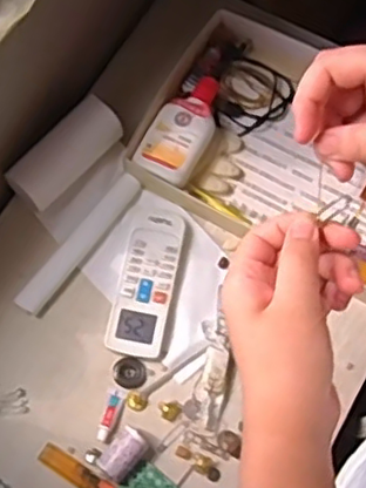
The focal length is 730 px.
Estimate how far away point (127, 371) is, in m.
0.697
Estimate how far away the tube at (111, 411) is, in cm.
68.7
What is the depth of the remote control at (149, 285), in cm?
72.4
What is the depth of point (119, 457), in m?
0.656
